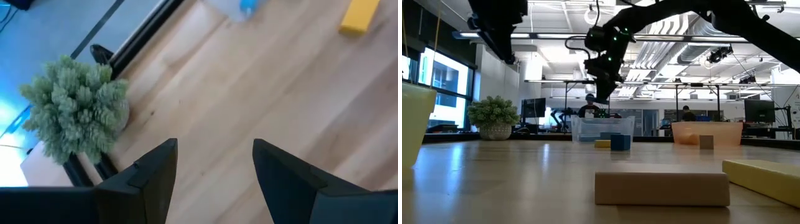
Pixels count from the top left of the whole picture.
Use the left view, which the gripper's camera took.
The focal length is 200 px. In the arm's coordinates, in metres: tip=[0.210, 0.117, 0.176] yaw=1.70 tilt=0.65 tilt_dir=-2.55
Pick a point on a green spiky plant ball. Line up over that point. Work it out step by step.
Green spiky plant ball: at (78, 112)
Where the gripper would land: (251, 155)
Gap right in the image ≈ -0.198 m
Gap up in the image ≈ 0.054 m
Image right, in the arm's axes = (cos(yaw), sin(yaw)) = (cos(1.70), sin(1.70)) = (-0.129, 0.992)
Image up, in the arm's axes = (-sin(yaw), cos(yaw)) = (-0.992, -0.129)
Move = gap right × image right + gap up × image up = -0.198 × (-0.129, 0.992) + 0.054 × (-0.992, -0.129) = (-0.028, -0.203) m
Target = tip + move = (0.210, 0.117) + (-0.028, -0.203) = (0.182, -0.086) m
Distance to move = √((-0.028)² + (-0.203)²) = 0.205 m
Lined up to begin with (within 0.02 m)? 0.205 ≥ 0.02, so no
